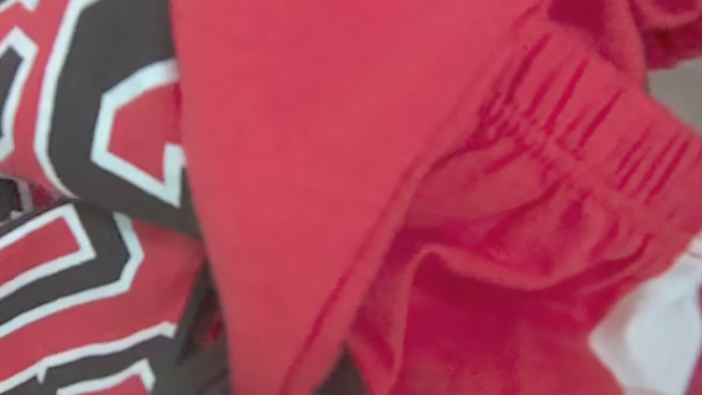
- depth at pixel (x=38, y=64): 0.099 m
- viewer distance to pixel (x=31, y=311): 0.111 m
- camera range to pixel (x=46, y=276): 0.110 m
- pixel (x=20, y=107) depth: 0.102 m
